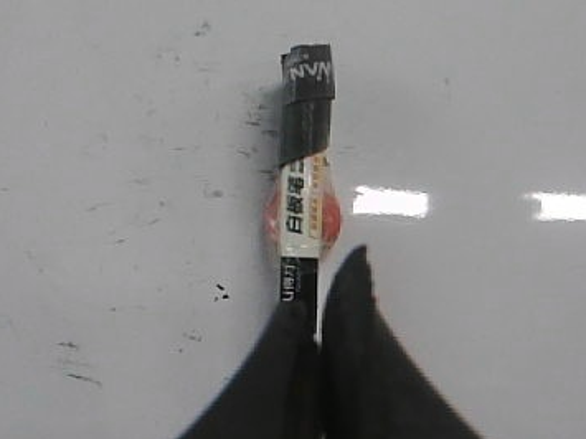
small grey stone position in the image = small grey stone not found
